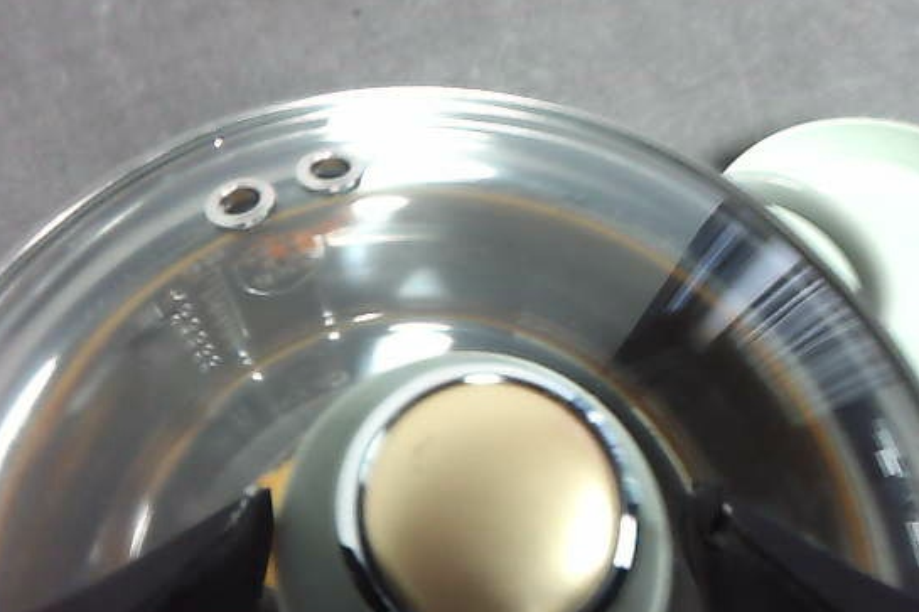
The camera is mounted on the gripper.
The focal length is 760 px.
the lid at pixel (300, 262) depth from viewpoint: 21.5 cm
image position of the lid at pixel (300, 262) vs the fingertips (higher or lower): Higher
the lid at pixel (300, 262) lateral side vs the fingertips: Left
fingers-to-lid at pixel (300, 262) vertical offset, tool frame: Up 2.1 cm
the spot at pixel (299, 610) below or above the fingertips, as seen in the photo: Below
